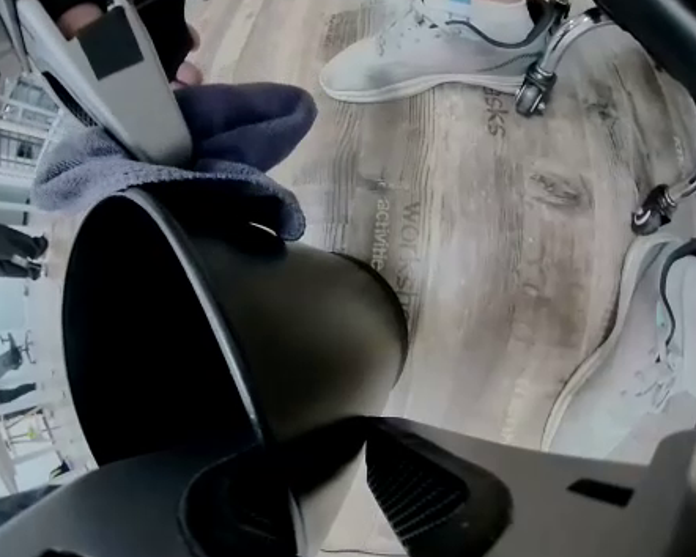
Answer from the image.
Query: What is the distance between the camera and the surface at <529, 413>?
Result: approximately 22.3 cm
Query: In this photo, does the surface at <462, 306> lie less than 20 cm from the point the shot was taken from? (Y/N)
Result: N
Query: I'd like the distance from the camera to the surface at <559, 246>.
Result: approximately 22.4 cm
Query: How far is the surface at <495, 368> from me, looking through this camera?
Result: approximately 24.3 cm
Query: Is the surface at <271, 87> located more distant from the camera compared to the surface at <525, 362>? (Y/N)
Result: N
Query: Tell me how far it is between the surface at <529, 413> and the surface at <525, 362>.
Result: approximately 6.7 cm
